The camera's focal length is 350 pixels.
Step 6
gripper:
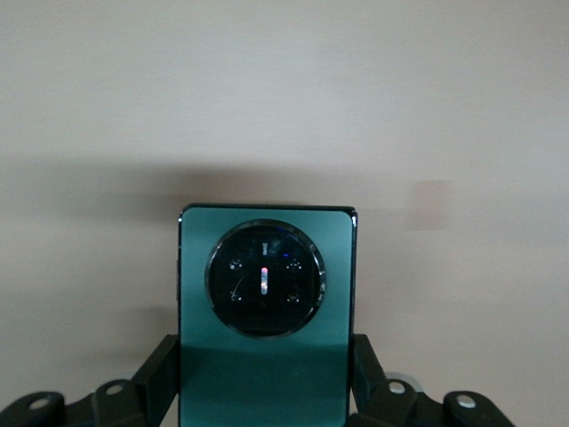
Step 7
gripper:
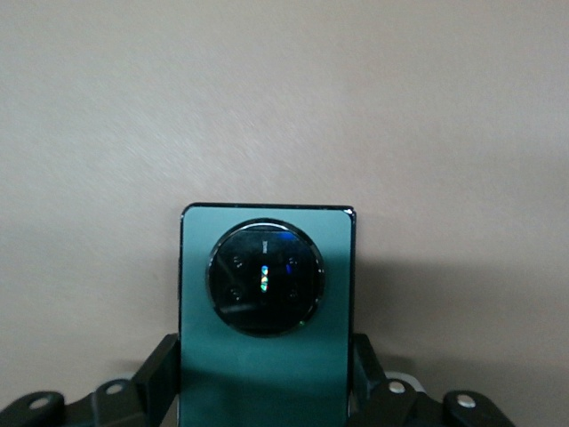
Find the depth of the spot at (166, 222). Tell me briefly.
Depth: 15.1 cm.

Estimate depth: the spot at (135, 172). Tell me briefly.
I'd say 15.0 cm.

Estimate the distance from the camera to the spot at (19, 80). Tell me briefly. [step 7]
Somewhere near 14.9 cm.

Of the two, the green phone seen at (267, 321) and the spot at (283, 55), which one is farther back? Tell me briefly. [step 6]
The spot at (283, 55).

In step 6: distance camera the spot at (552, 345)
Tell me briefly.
Approximately 23.4 cm.

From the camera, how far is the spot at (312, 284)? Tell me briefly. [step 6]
About 13.1 cm.

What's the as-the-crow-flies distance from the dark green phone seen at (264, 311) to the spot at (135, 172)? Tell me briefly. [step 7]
It comes to 8.2 cm.

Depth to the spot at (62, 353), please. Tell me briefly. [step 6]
Roughly 18.9 cm.

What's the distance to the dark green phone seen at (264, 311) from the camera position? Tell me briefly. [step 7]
The depth is 13.2 cm.

